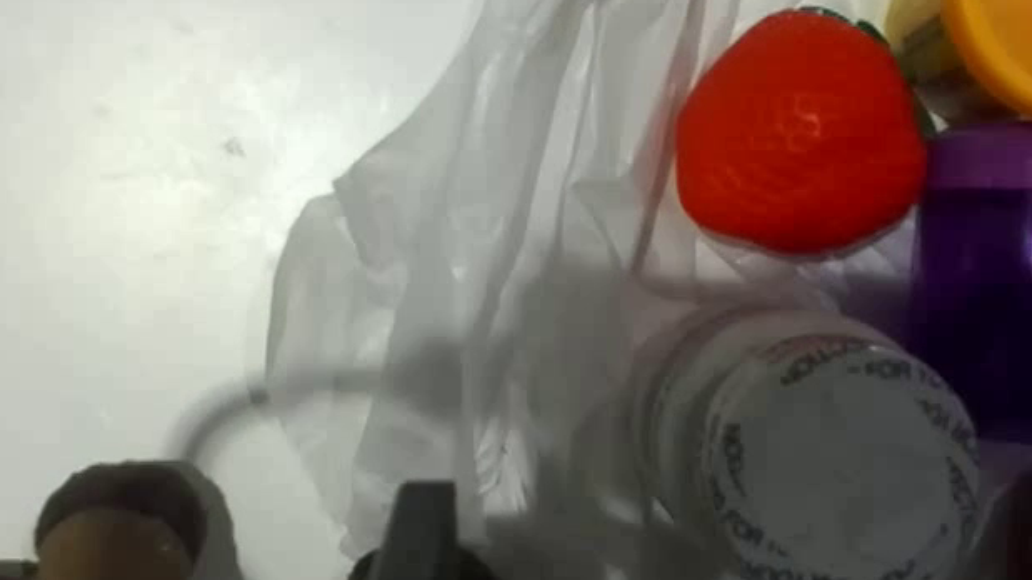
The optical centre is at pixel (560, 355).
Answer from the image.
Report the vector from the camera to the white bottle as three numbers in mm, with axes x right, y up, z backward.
(42, -16, -177)

